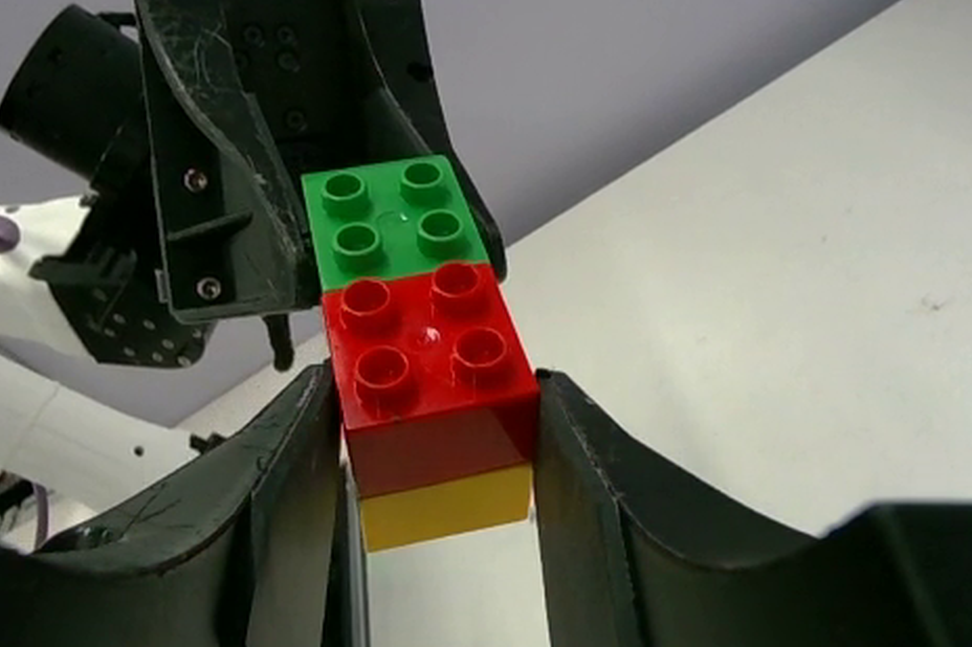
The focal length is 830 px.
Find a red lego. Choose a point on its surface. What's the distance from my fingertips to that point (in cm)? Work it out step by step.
Where the fingertips would meet: at (437, 384), depth ≈ 14.9 cm
Red lego: at (436, 386), depth ≈ 13.5 cm
Forward = object depth - fingertip depth = 13.5 - 14.9 = -1.4 cm
Right of the fingertips ≈ 0.0 cm
Down from the fingertips ≈ -0.2 cm
Total distance = √(forward² + right² + down²) = √((-1.4)² + 0.0² + (-0.2)²) = 1.4 cm
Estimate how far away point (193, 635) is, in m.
0.06
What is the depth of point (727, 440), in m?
0.49
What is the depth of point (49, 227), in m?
0.36
